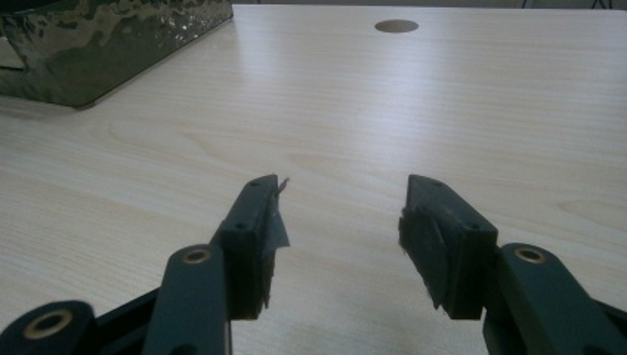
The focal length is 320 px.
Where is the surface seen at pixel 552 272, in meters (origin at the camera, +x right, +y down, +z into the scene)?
(0.045, 0.018, 0.060)

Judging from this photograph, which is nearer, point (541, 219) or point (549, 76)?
point (541, 219)

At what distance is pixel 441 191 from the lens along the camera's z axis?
87 millimetres

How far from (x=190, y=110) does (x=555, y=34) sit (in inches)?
16.70

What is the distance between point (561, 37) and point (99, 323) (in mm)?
490

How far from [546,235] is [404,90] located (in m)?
0.174

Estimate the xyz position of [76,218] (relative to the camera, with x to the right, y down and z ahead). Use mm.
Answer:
(-146, 25, 196)

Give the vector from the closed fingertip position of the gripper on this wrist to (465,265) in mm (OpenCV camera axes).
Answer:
(25, 13, -41)

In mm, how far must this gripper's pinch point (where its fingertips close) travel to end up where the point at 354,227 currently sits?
71

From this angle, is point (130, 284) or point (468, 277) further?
point (130, 284)

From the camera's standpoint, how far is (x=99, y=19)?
12.11 inches

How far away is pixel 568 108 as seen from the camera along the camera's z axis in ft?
0.842

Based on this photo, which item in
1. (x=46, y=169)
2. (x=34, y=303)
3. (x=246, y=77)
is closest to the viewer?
(x=34, y=303)

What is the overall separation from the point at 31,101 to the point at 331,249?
1.177ft

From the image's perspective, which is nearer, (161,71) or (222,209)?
(222,209)

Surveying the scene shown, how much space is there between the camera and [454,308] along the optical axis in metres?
0.074

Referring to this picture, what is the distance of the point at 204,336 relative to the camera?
47 mm

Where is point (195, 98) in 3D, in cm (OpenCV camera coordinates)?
(-11.4, -7.7, 31.3)

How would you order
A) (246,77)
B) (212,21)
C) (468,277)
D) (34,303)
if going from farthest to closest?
(212,21) > (246,77) > (34,303) > (468,277)

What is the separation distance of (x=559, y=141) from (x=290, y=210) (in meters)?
0.197

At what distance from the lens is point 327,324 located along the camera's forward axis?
0.456ft

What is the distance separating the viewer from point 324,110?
27.8cm

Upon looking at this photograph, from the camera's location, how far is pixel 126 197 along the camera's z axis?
0.690 feet

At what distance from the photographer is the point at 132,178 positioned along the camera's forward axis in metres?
0.226

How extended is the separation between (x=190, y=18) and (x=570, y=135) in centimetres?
43.6

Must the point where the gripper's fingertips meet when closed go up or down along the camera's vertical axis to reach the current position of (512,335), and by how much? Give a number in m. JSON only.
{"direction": "down", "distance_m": 0.025}

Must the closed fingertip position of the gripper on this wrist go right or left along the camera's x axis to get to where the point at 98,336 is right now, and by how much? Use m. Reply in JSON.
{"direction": "left", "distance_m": 0.045}
